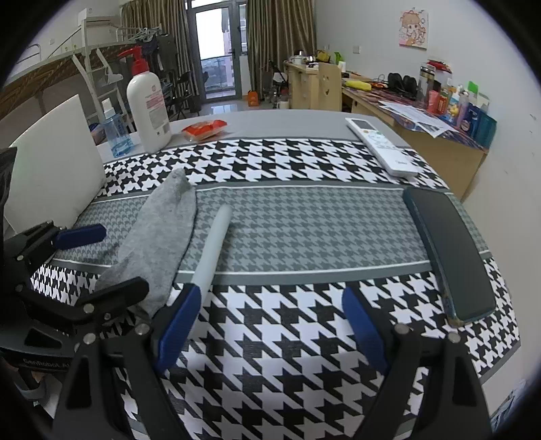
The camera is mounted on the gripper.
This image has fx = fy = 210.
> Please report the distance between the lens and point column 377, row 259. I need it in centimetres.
About 15.5 cm
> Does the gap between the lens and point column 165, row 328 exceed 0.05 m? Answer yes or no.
Yes
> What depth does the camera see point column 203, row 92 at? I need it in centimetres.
About 302.0 cm
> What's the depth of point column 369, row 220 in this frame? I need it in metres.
About 0.183 m
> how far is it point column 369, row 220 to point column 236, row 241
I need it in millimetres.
About 126 mm
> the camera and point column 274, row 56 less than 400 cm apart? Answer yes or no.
Yes
